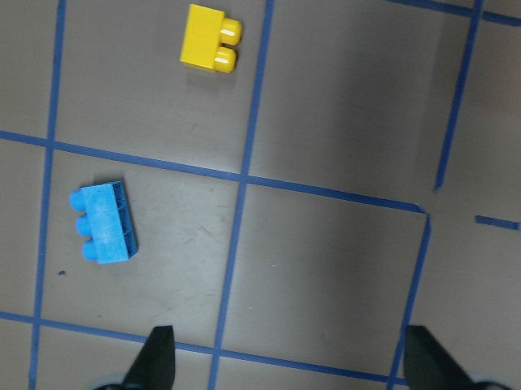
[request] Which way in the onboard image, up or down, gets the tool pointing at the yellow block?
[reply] up
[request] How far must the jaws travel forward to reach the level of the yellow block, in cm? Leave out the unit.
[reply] 28.1
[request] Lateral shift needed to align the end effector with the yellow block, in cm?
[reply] 7.4 to the left
